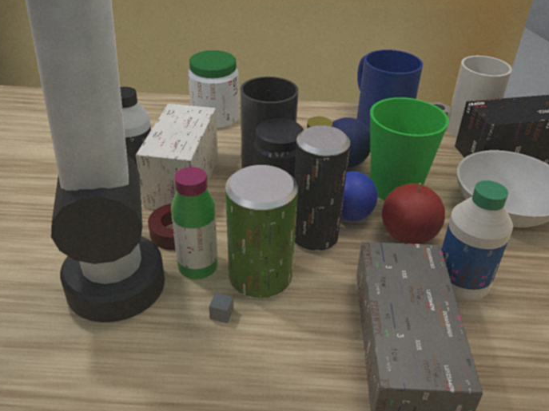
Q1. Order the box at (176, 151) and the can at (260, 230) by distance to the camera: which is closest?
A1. the can

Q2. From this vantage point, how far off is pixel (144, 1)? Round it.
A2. 45 in

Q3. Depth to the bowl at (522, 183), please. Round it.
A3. 28 in

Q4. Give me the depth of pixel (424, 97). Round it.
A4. 49 in

